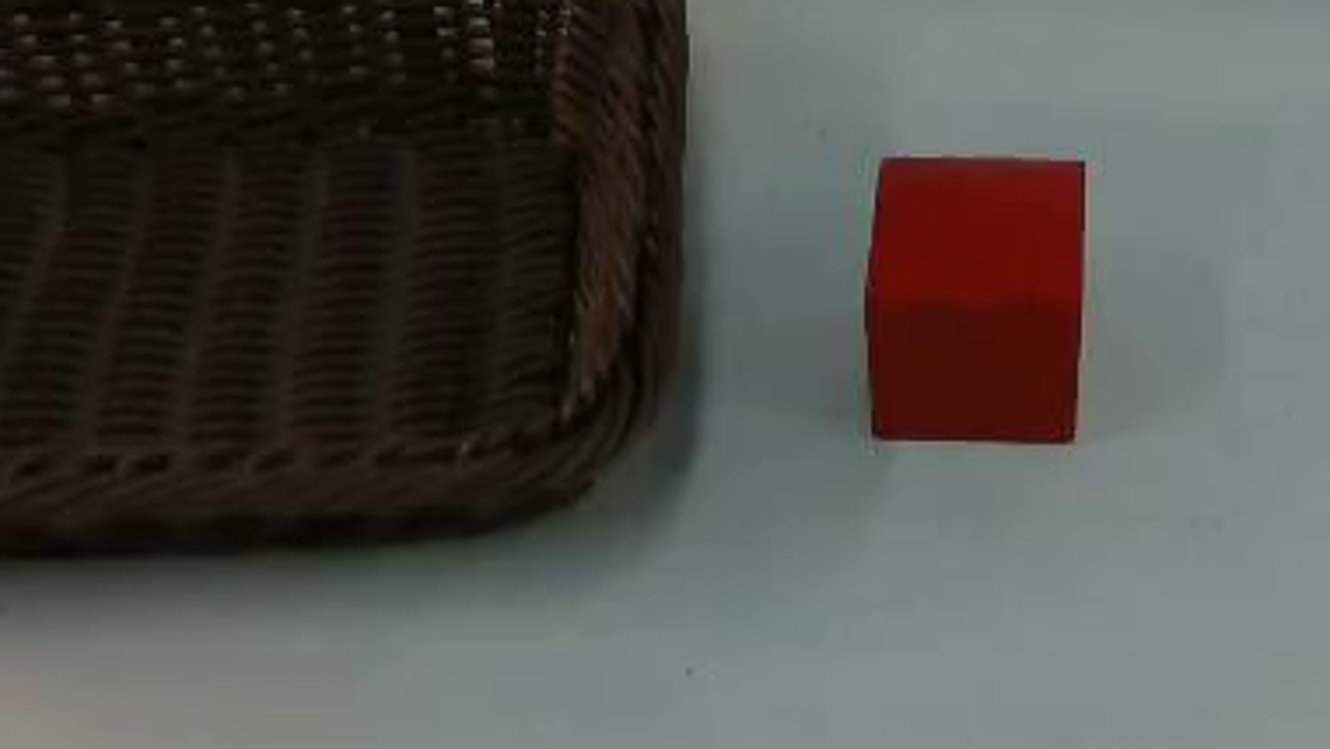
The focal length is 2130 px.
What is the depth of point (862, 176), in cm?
57.4
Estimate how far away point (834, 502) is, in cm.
49.9
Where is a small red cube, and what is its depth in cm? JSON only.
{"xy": [981, 236], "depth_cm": 48.1}
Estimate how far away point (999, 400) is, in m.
0.50
